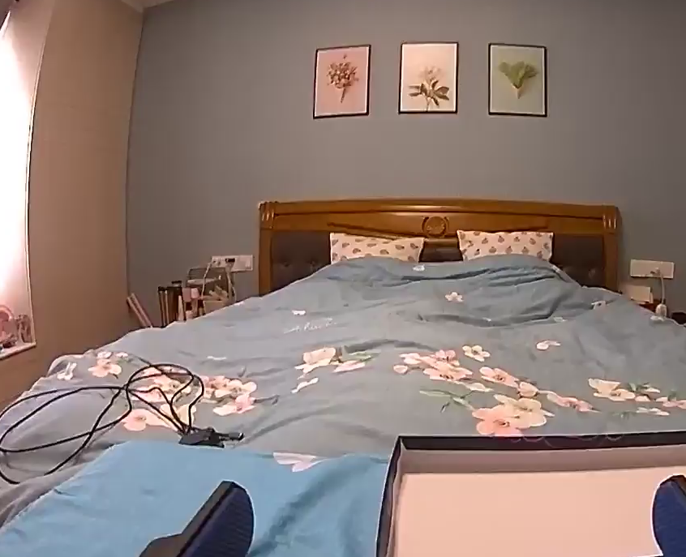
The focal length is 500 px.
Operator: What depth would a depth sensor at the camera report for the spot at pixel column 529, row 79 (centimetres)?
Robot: ~230.3 cm
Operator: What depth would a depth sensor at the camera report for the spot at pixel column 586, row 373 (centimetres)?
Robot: ~99.1 cm
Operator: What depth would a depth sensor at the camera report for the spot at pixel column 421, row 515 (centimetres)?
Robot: ~34.1 cm
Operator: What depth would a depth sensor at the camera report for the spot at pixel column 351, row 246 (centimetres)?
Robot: ~236.3 cm
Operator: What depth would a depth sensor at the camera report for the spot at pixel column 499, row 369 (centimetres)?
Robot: ~95.4 cm
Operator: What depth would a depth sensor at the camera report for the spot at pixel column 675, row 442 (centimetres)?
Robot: ~37.0 cm
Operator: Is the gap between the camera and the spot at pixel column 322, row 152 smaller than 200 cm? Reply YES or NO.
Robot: NO
